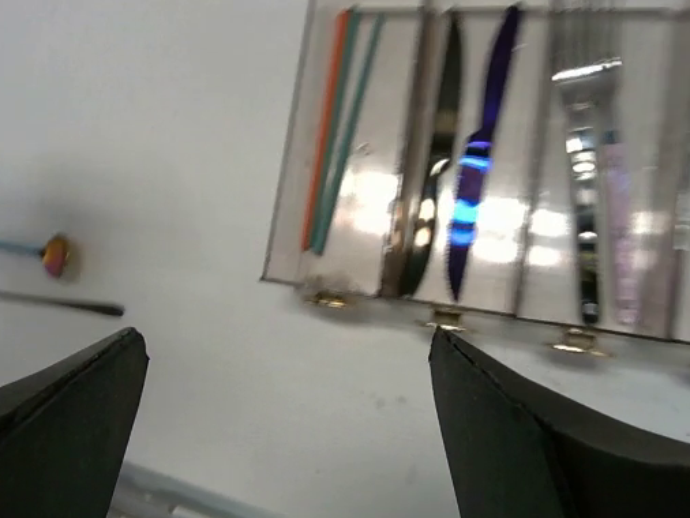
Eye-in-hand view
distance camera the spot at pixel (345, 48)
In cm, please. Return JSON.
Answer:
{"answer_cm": 42.0}
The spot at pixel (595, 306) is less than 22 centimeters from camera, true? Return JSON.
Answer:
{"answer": false}
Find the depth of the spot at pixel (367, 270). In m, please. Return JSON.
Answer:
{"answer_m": 0.396}
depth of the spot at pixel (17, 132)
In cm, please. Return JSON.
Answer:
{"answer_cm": 49.0}
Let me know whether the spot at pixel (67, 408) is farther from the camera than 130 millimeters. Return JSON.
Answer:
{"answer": false}
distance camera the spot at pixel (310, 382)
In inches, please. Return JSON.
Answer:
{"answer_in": 15.6}
